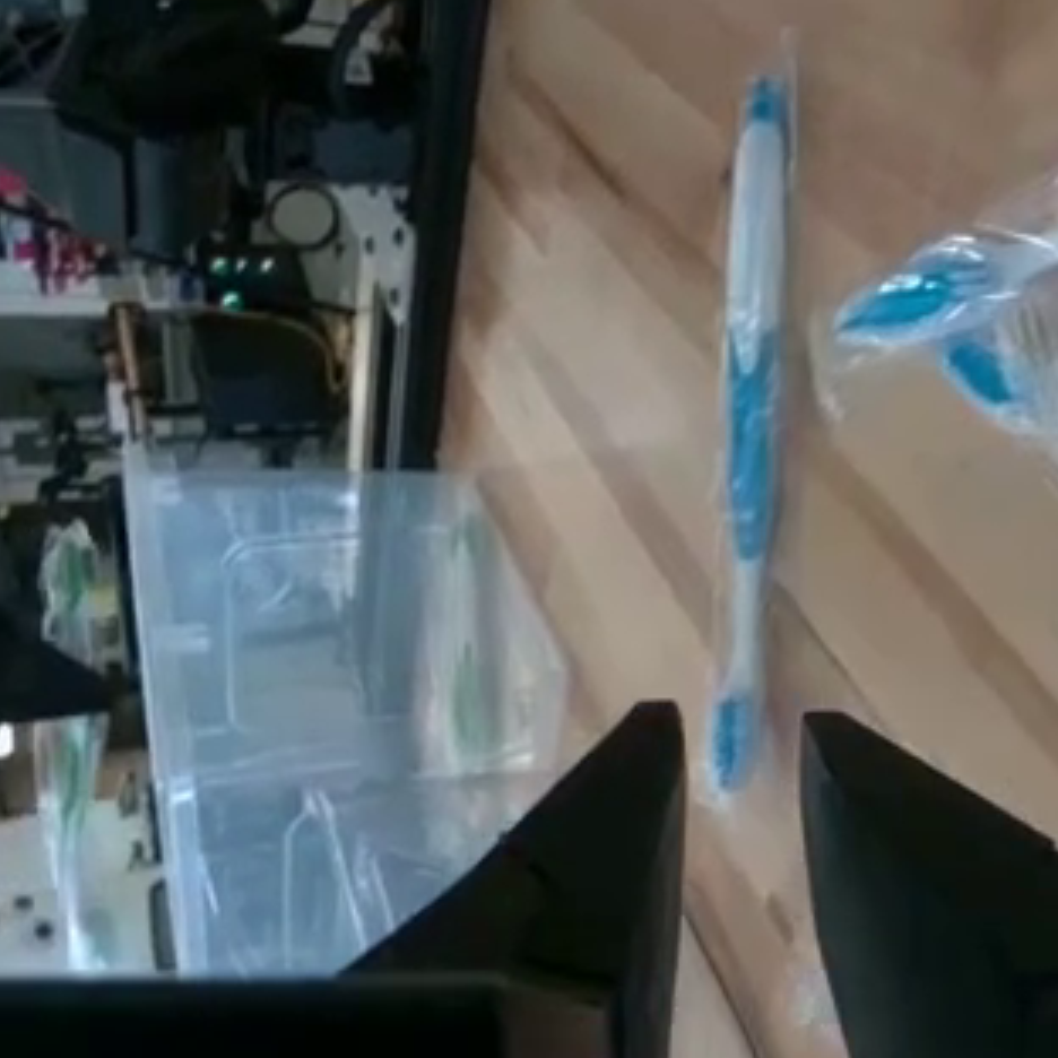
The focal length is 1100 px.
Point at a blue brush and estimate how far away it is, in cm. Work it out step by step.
Pixel: (740, 415)
Edge pixels: (739, 785), (763, 77)
Size in pixels = sqrt((763 - 739)**2 + (785 - 77)**2) = 708 px
Actual size ~ 17.8 cm
Distance from the camera = focal length * actual size / size in pixels = 1100 * 17.8 / 708 = 27.7 cm
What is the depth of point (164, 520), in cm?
42.8
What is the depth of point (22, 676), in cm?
38.7
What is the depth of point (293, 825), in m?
0.401
